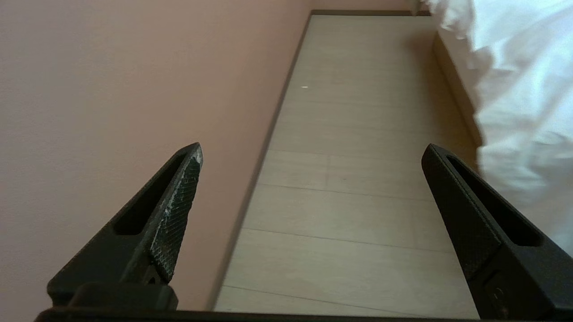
the duvet near (x=515, y=81) depth estimate (mm):
505
point (x=195, y=249) depth estimate (mm):
631
point (x=404, y=79) depth estimate (mm):
1526
point (x=503, y=141) depth estimate (mm):
487
point (x=340, y=71) depth estimate (mm):
1610
point (x=32, y=269) depth estimate (mm):
275
